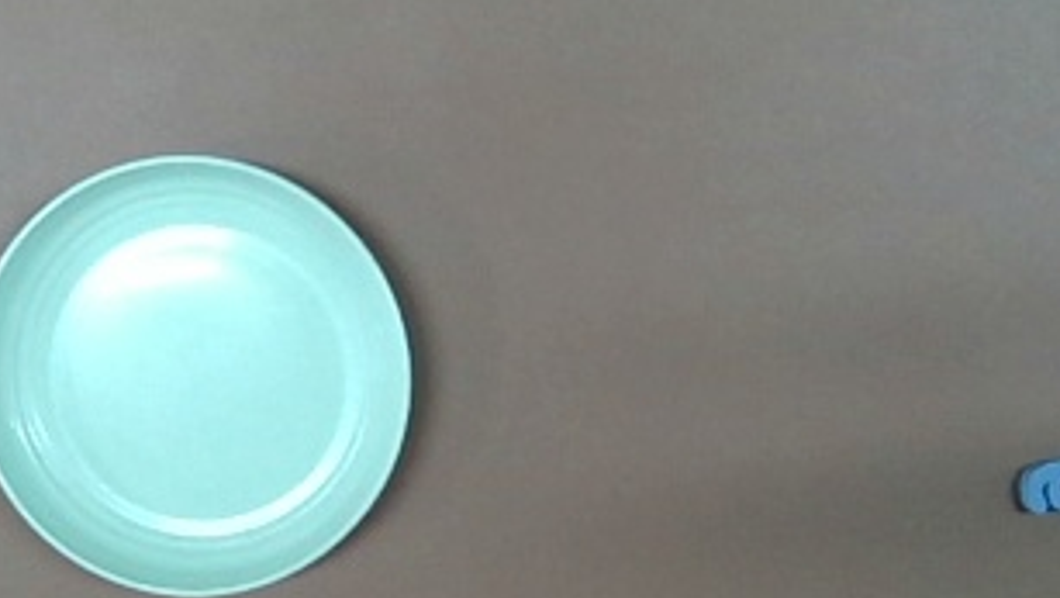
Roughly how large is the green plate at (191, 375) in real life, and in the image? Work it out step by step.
Real size ~ 20.1 cm
Edge pixels: (33, 218), (348, 533)
Size in pixels = sqrt((348 - 33)**2 + (533 - 218)**2) = 445 px
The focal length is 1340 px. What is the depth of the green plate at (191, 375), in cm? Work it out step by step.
Depth = focal length * real size / size in pixels = 1340 * 20.1 / 445 = 60.5 cm
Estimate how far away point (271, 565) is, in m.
0.613
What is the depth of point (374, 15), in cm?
60.6
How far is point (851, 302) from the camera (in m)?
0.610
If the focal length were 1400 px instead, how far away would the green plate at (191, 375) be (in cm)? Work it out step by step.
Depth = focal length * real size / size in pixels = 1400 * 20.1 / 445 = 63.2 cm
